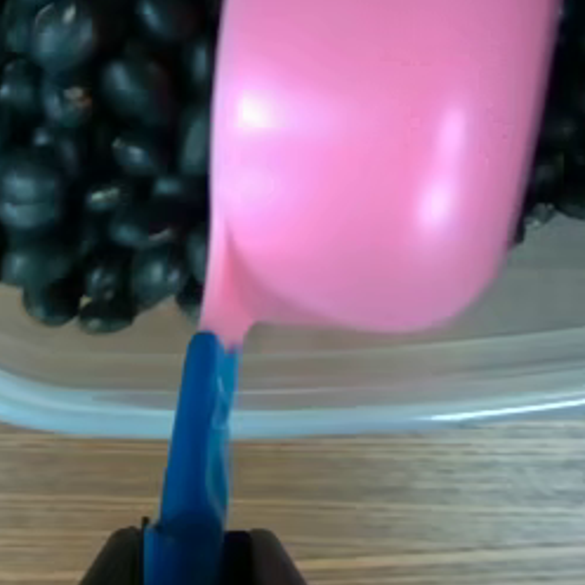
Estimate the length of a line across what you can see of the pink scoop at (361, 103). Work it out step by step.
Physical size ~ 4.6 cm
Endpoints: (216, 96), (539, 112)
Size in the image = sqrt((539 - 216)**2 + (112 - 96)**2) = 323 px
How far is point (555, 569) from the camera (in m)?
0.229
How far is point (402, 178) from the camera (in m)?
0.104
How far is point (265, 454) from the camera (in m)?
0.208
